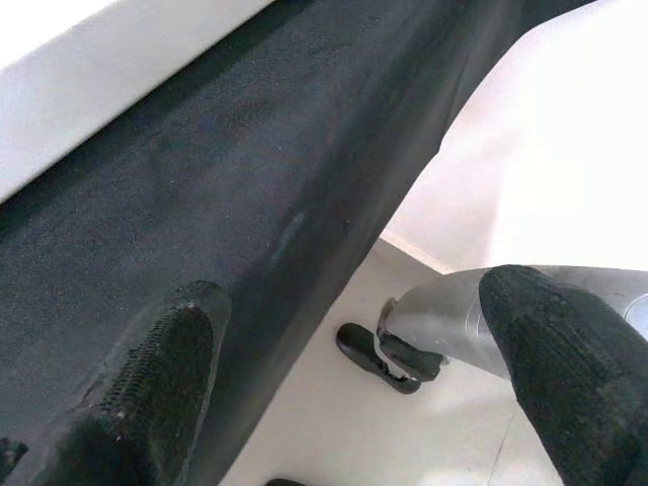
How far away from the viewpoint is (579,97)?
1.481ft

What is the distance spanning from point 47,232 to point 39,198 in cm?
1.3

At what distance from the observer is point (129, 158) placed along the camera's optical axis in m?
0.154

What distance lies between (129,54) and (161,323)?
0.341 feet

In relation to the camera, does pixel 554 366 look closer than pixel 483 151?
Yes

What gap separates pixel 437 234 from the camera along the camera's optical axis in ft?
2.598

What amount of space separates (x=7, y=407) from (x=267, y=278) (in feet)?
0.287

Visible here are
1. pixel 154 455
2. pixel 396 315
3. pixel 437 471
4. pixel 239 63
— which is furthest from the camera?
pixel 437 471

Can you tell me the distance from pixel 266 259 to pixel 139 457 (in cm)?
10.4

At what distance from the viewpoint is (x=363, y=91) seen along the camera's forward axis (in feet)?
0.670

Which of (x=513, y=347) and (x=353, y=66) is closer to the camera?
(x=513, y=347)

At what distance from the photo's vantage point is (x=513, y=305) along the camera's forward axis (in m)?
0.086

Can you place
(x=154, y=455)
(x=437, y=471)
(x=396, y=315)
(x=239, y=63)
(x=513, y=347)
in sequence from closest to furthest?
(x=154, y=455) < (x=513, y=347) < (x=239, y=63) < (x=396, y=315) < (x=437, y=471)

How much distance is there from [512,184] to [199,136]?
1.782 ft

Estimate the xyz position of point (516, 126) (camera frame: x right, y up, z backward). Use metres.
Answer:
(0.243, 0.151, -0.519)

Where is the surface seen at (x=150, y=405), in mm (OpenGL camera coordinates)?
(-28, -26, -65)

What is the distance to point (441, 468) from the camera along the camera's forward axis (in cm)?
76.3

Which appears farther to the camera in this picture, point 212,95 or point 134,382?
point 212,95

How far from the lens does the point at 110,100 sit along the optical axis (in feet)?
0.454

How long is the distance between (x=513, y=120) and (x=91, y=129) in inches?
19.97

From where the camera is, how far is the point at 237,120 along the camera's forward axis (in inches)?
6.84

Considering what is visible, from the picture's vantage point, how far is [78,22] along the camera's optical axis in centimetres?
12.0

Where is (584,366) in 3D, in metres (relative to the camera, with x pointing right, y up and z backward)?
(0.042, -0.020, -0.066)
